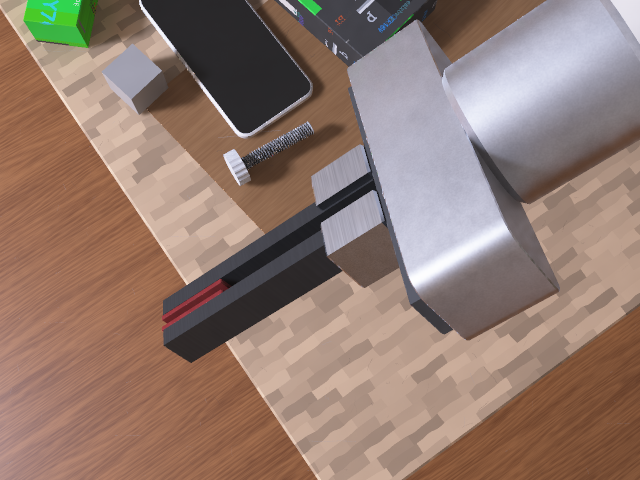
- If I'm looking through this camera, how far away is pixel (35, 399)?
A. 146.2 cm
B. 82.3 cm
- A. 146.2 cm
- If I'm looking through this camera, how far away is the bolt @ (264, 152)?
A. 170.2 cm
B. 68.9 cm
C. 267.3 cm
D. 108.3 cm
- B. 68.9 cm
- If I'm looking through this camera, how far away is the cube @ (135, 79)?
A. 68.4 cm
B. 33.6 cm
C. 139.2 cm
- A. 68.4 cm
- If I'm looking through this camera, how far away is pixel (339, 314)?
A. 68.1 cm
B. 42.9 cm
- A. 68.1 cm
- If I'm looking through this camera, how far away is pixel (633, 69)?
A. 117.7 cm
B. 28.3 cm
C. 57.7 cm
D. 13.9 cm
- B. 28.3 cm
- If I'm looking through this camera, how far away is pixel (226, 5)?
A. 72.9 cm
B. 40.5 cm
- A. 72.9 cm
